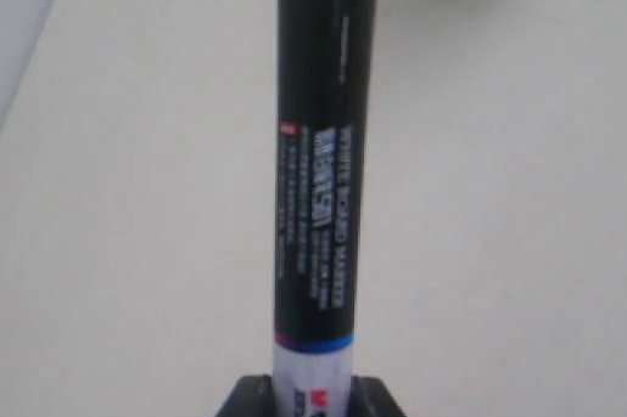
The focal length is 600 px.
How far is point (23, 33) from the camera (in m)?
0.315
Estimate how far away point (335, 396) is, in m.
0.106
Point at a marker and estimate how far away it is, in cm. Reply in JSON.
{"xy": [326, 33], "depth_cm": 8.6}
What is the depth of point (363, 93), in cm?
9.2
